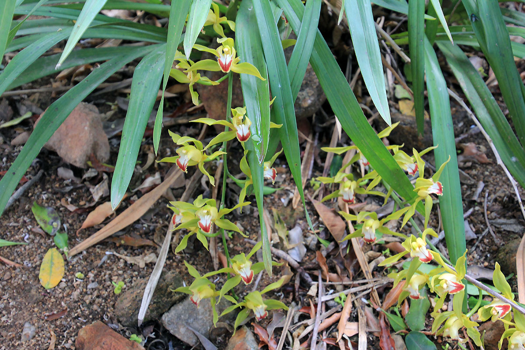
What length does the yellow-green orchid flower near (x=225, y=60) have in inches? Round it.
3 inches.
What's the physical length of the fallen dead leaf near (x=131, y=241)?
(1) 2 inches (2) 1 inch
1
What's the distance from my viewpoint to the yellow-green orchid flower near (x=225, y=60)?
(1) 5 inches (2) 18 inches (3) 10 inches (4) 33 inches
2
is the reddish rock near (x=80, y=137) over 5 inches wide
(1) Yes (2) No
2
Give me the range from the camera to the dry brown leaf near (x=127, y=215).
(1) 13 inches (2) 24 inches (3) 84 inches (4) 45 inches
2
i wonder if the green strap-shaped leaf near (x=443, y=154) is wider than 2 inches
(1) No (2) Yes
1
